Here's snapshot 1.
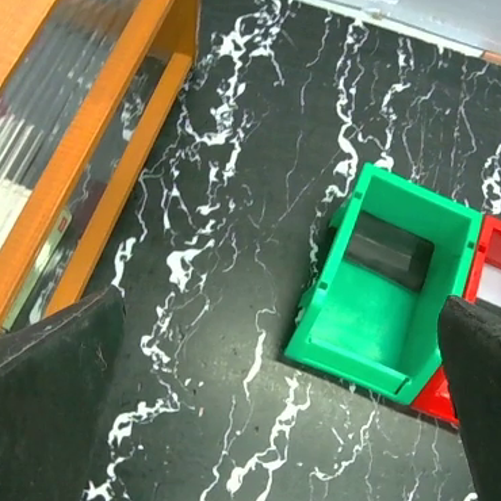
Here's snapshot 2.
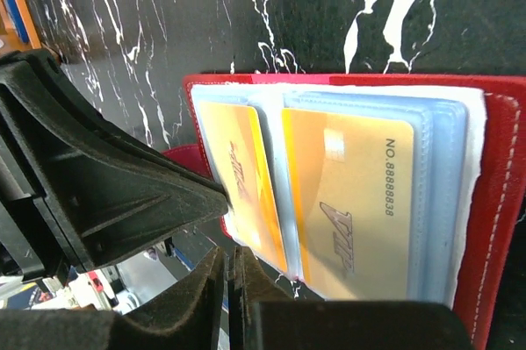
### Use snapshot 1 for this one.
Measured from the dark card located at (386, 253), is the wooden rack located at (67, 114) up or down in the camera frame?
up

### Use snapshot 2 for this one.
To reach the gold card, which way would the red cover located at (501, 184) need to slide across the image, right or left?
left

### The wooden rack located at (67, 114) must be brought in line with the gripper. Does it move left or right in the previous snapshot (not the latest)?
right

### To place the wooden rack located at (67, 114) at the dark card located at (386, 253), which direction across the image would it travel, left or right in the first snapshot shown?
right

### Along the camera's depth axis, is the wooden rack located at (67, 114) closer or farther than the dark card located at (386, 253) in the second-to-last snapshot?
closer

